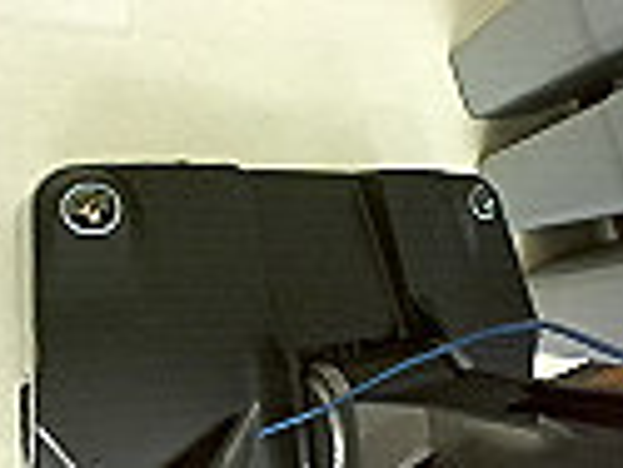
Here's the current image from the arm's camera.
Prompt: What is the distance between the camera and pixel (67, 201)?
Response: Estimated at 44.4cm.

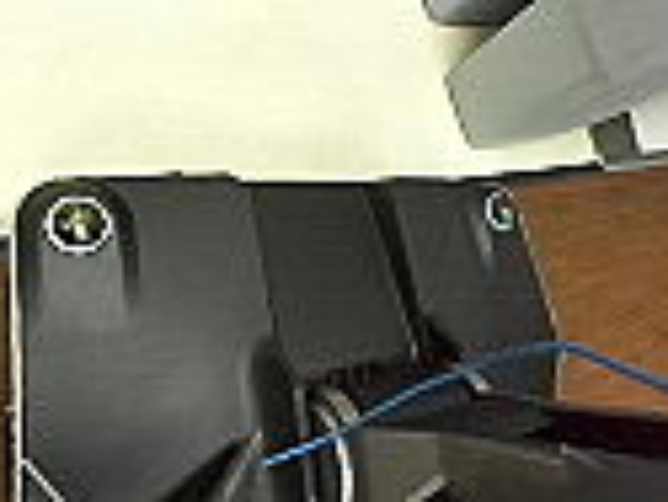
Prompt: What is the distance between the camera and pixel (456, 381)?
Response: Estimated at 46.6cm.

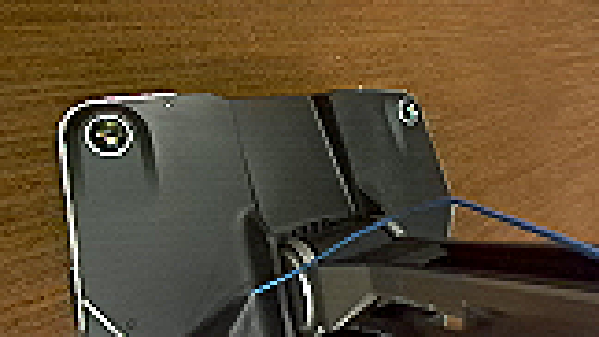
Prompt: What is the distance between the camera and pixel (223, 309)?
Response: Estimated at 43.8cm.

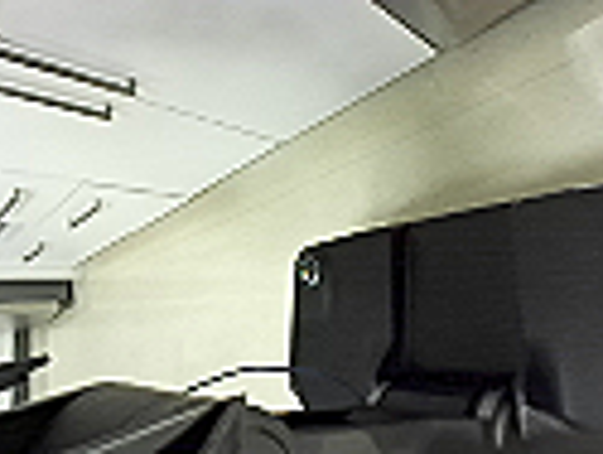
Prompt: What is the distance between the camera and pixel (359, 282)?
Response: Estimated at 73.9cm.

